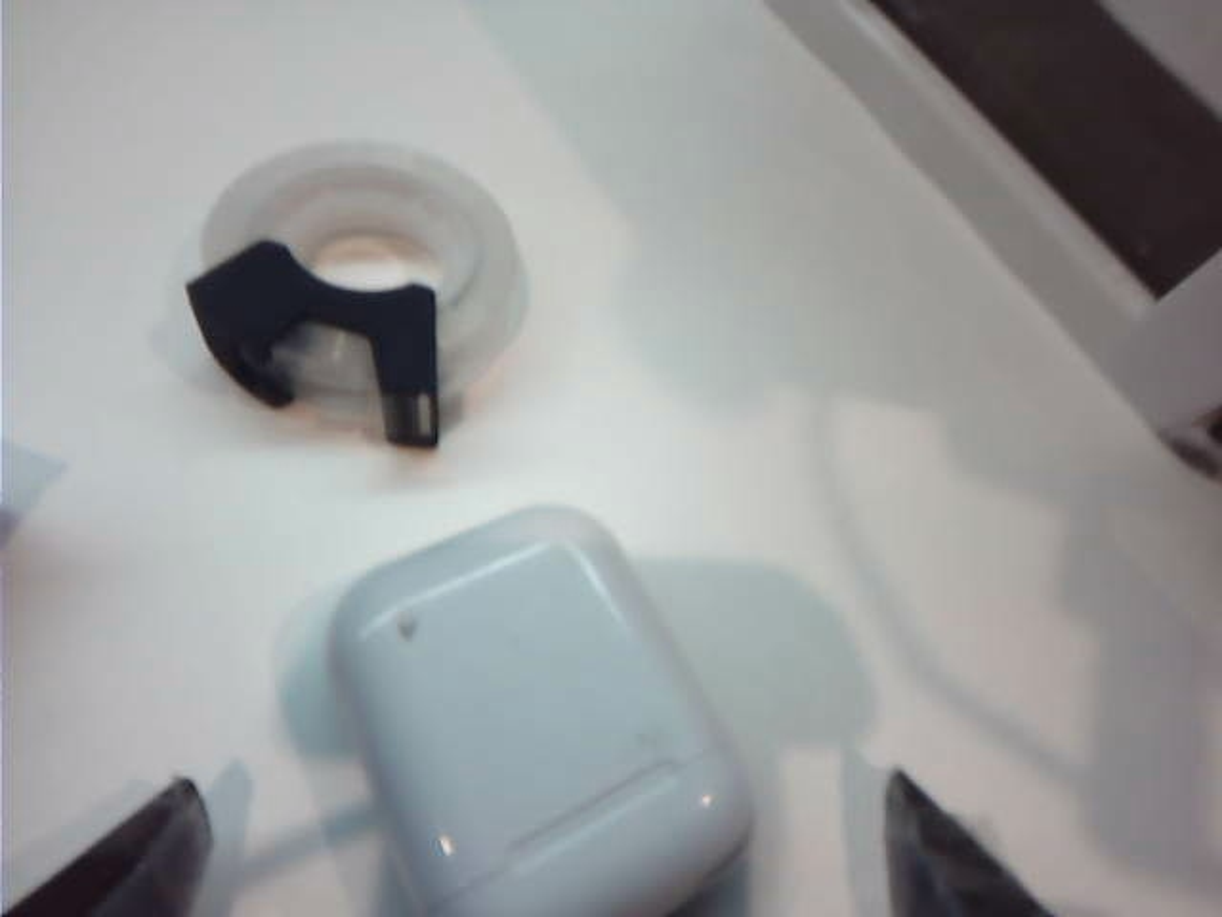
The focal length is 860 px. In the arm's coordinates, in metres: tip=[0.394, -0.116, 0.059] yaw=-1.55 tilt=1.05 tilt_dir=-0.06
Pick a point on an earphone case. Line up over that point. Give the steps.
Earphone case: at (535, 726)
Where the gripper would land: (538, 816)
Gap right in the picture ≈ -0.001 m
Gap up in the picture ≈ 0.010 m
Picture right, in the arm's axes = (cos(yaw), sin(yaw)) = (cos(-1.55), sin(-1.55)) = (0.021, -1.000)
Picture up, in the arm's axes = (-sin(yaw), cos(yaw)) = (1.000, 0.021)
Move = gap right · picture right + gap up · picture up = -0.001 · (0.021, -1.000) + 0.010 · (1.000, 0.021) = (0.010, 0.001) m
Goal = tip + move = (0.394, -0.116) + (0.010, 0.001) = (0.404, -0.115) m
Length of the move = √(0.010² + 0.001²) = 0.010 m
Already lined up (within 0.02 m)? 0.010 < 0.02, so yes
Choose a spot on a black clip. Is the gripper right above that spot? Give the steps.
Black clip: at (359, 314)
Where the gripper would land: (538, 816)
Gap right in the picture ≈ -0.032 m
Gap up in the picture ≈ 0.070 m
Picture right, in the arm's axes = (cos(yaw), sin(yaw)) = (cos(-1.55), sin(-1.55)) = (0.021, -1.000)
Picture up, in the arm's axes = (-sin(yaw), cos(yaw)) = (1.000, 0.021)
Move = gap right · picture right + gap up · picture up = -0.032 · (0.021, -1.000) + 0.070 · (1.000, 0.021) = (0.069, 0.033) m
Goal = tip + move = (0.394, -0.116) + (0.069, 0.033) = (0.463, -0.083) m
Length of the move = √(0.069² + 0.033²) = 0.076 m
Lined up (within 0.02 m)? 0.076 ≥ 0.02, so no
